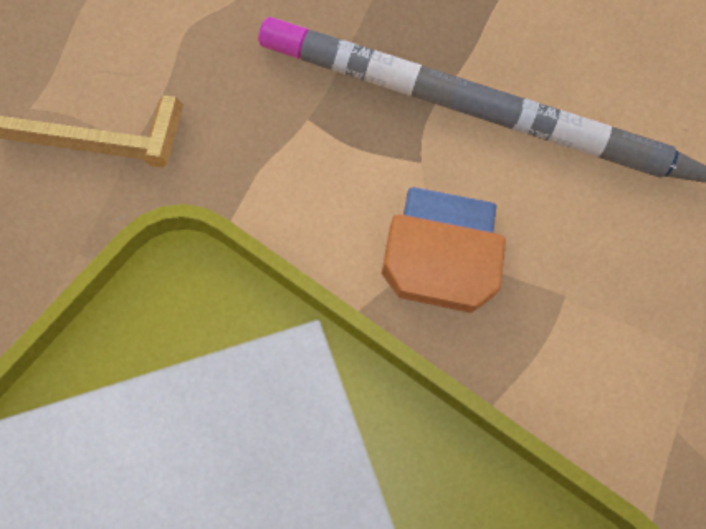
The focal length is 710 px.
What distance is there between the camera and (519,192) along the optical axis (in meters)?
0.209

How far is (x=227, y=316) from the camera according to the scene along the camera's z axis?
0.602 ft

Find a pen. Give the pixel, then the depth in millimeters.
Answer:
(486, 103), 209 millimeters

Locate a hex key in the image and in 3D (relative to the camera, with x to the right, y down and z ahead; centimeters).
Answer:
[101, 139], at (-7.2, -3.6, 19.6)

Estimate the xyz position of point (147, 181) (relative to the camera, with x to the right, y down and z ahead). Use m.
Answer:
(-0.059, -0.024, 0.200)

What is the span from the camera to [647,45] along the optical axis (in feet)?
0.764

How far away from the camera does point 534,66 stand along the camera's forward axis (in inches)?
8.91

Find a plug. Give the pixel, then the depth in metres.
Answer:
(445, 252), 0.190 metres

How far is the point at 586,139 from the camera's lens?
20.8cm

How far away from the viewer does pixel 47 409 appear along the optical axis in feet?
0.310

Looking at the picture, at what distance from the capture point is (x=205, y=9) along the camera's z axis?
225 mm

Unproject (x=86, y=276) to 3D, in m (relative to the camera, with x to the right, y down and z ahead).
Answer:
(-0.068, 0.003, 0.176)

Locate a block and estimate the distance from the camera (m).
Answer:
[159, 508], 0.091 m

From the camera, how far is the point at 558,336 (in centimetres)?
19.3
